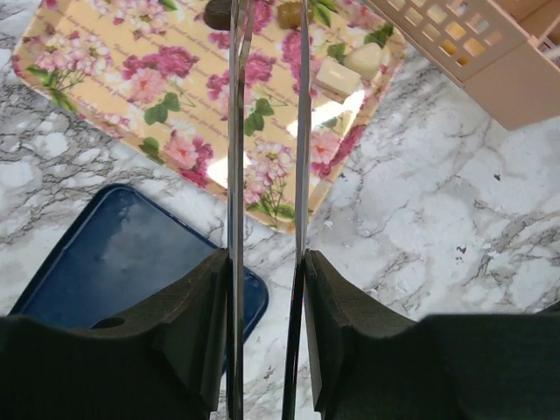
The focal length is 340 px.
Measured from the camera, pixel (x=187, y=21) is 0.309 m away.
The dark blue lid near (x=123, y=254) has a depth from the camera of 0.315 m.
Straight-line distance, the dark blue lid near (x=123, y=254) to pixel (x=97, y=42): 0.194 m.
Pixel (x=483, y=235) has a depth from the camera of 0.331 m.
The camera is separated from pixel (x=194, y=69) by 0.310 m.
